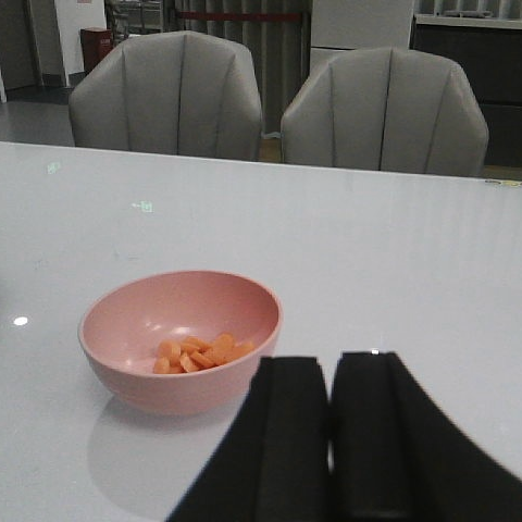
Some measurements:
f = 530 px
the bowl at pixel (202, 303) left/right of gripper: Left.
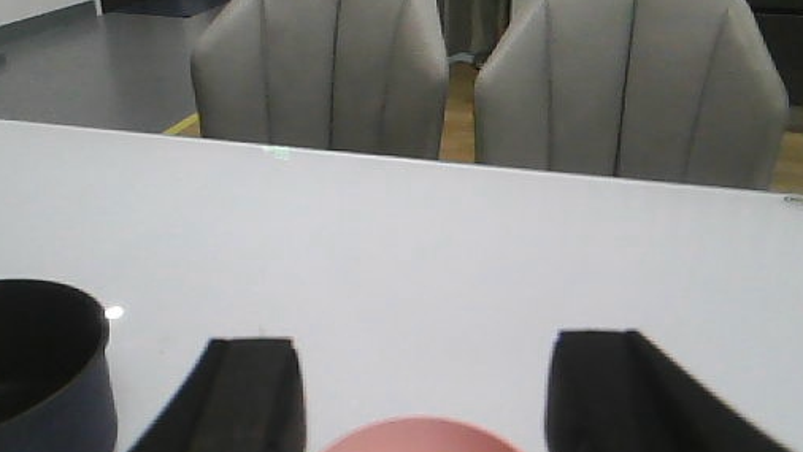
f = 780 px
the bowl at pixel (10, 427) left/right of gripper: Left.
